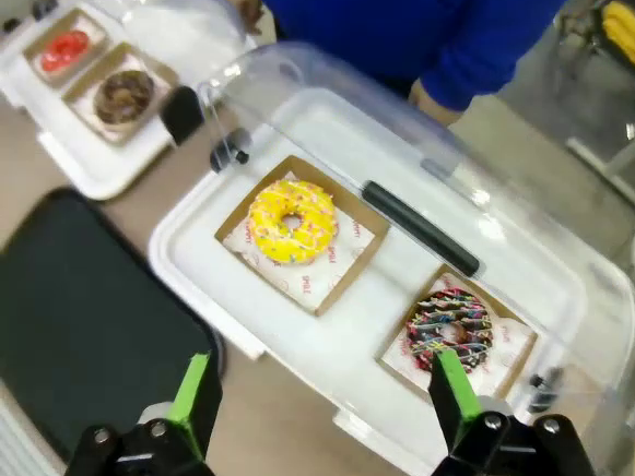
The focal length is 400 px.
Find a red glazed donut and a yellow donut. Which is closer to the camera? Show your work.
Red glazed donut: at (69, 45), depth: about 46.6 cm
Yellow donut: at (304, 200), depth: about 41.4 cm
Compare the depths: 41.4 < 46.6
Closer to the camera: yellow donut
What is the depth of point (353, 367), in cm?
39.8
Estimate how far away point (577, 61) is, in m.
1.83
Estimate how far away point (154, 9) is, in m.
0.29
